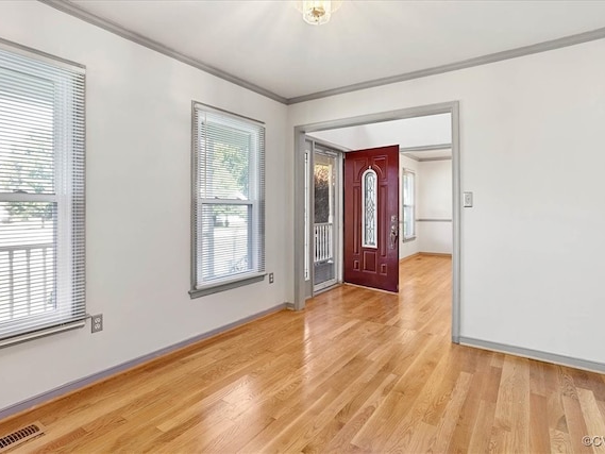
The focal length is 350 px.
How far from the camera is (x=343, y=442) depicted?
1.82m

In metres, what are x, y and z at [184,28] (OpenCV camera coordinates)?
(-0.86, -1.45, 2.60)

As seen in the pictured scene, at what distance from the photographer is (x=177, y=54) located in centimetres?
297

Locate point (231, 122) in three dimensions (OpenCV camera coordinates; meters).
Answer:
(-0.70, -1.03, 3.51)

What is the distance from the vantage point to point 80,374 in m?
2.40

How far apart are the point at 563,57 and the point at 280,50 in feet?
7.24

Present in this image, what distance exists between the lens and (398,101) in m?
3.46

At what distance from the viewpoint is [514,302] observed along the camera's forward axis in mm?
2906

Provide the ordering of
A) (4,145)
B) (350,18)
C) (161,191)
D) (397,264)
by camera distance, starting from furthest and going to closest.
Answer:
1. (397,264)
2. (161,191)
3. (350,18)
4. (4,145)

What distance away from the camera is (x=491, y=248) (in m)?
3.00

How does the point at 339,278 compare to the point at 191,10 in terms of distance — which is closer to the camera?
the point at 191,10

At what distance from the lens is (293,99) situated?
4155 mm

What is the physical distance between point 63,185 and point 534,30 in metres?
3.44

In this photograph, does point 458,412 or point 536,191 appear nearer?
point 458,412

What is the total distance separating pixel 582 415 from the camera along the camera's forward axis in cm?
204

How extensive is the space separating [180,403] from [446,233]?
26.2ft

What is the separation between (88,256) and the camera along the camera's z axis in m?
2.43

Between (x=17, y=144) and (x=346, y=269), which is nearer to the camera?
(x=17, y=144)

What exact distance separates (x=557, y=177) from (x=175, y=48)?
3198 mm

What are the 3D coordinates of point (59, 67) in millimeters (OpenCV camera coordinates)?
(-1539, -1008, 2263)

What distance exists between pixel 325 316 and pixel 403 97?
2.47 meters

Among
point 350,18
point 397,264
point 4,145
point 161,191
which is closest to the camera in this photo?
point 4,145

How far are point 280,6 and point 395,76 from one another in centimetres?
153
